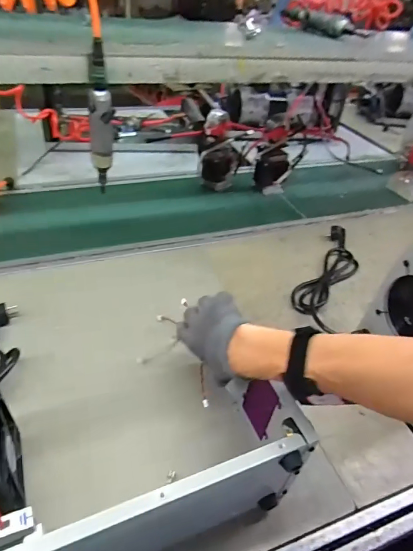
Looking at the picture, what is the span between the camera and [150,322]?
697 millimetres

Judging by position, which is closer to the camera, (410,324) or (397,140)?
(410,324)

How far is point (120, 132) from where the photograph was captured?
1356mm

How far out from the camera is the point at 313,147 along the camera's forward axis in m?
1.469

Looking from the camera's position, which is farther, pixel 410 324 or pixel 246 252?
pixel 246 252

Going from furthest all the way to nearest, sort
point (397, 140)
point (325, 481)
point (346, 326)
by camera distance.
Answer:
1. point (397, 140)
2. point (346, 326)
3. point (325, 481)

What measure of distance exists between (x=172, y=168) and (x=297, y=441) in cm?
100.9

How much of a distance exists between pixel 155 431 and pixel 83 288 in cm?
33.3

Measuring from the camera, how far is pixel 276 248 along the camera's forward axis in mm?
937

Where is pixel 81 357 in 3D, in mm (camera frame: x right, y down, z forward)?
(-210, 138, 625)

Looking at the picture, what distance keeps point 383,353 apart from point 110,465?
1.367 ft

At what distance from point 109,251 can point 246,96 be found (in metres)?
0.898

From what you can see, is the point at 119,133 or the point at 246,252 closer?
the point at 246,252

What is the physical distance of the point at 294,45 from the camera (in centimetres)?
111.1

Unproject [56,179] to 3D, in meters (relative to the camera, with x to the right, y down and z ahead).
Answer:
(-0.457, -0.293, 1.147)

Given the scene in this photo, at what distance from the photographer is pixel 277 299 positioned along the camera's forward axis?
0.780 meters

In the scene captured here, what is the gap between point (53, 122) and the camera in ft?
3.777

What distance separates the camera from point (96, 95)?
2.088ft

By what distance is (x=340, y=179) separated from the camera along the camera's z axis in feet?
4.380

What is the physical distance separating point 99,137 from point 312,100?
1074 mm

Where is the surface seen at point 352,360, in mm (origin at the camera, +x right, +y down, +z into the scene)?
(129, 76, 335)

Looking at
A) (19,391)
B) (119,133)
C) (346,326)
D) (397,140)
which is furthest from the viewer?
(397,140)

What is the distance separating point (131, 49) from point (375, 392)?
2.046 feet
